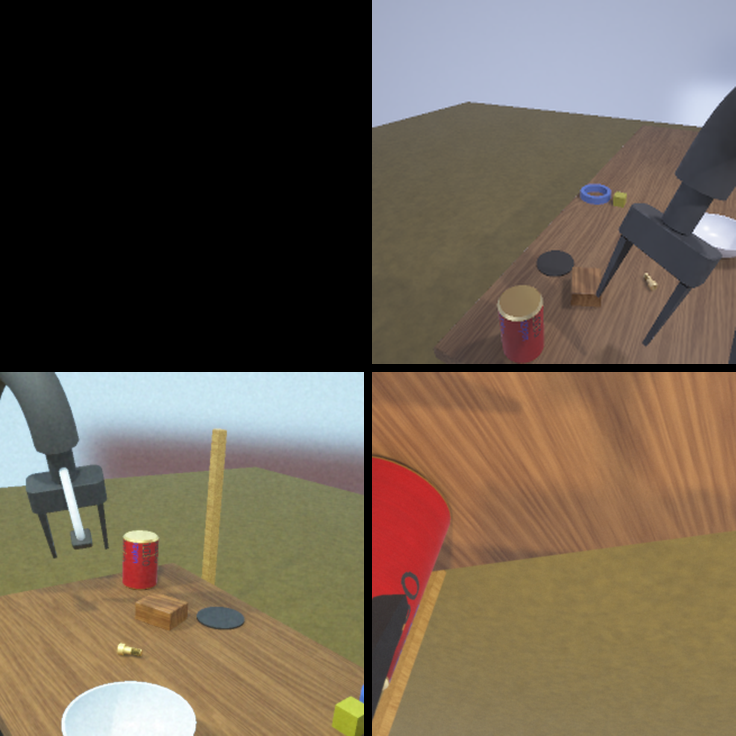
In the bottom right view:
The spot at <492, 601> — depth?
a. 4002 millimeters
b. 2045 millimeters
b

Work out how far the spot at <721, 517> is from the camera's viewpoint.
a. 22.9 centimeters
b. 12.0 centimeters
a

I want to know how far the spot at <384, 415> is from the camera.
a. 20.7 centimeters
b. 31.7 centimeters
a

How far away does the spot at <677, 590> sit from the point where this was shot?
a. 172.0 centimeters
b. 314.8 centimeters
a

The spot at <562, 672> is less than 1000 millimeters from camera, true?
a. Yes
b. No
b

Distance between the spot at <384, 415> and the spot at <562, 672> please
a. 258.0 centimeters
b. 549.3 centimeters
a

